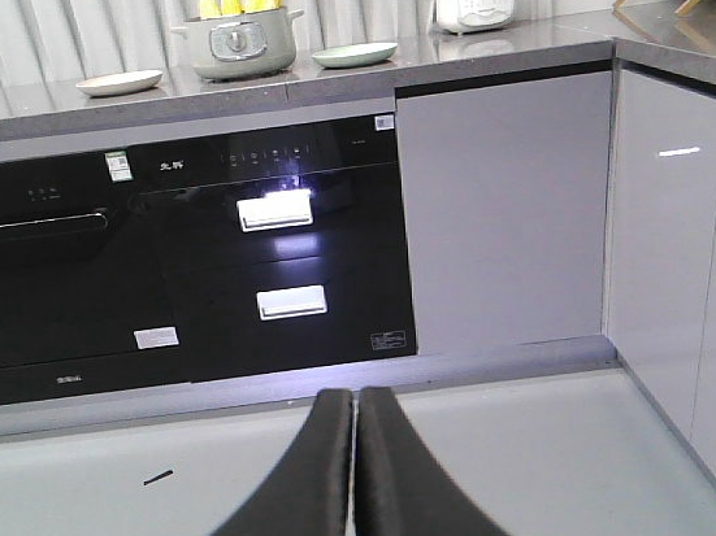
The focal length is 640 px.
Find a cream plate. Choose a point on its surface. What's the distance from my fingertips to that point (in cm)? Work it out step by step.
Where the fingertips would meet: pixel (356, 437), depth ≈ 12.0 cm
Cream plate: pixel (131, 81), depth ≈ 144.9 cm
Forward = object depth - fingertip depth = 144.9 - 12.0 = 132.9 cm
Right of the fingertips ≈ -50.1 cm
Down from the fingertips ≈ -46.7 cm
Straight-line distance = sqrt(forward^2 + right^2 + down^2) = sqrt(132.9^2 + (-50.1)^2 + (-46.7)^2) = 149.5 cm
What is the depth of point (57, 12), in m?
1.864
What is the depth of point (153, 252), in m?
1.503
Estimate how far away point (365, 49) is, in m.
1.491
